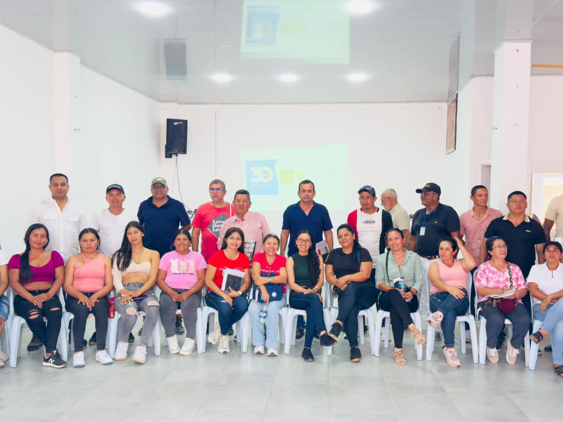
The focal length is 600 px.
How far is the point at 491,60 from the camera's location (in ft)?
20.6

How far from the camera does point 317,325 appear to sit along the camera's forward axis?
15.4ft

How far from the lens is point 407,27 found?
5415mm

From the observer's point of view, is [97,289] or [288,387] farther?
[97,289]

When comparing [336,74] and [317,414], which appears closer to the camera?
[317,414]

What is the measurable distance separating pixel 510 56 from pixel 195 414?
429cm

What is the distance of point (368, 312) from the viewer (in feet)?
15.7

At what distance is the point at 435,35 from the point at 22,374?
4471 mm

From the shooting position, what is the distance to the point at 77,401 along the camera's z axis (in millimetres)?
3526

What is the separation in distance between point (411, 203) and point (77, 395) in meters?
6.74

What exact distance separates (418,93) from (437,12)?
12.4 feet

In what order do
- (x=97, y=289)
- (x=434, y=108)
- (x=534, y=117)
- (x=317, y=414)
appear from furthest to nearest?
(x=434, y=108)
(x=534, y=117)
(x=97, y=289)
(x=317, y=414)

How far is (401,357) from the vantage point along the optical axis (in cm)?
441

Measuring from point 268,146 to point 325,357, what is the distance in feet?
18.1

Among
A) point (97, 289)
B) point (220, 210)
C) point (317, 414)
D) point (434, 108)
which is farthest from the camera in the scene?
point (434, 108)

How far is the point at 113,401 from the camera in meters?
3.53

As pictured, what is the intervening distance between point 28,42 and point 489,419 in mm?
5234

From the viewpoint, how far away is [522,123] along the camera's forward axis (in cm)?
548

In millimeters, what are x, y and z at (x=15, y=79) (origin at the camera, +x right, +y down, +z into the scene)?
(-2430, -1199, 5654)

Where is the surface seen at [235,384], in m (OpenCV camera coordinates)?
(-0.30, 1.12, 3.85)

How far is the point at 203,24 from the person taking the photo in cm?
544

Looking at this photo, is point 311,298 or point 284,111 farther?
point 284,111

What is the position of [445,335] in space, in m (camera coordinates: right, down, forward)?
(1.24, 0.94, 4.47)
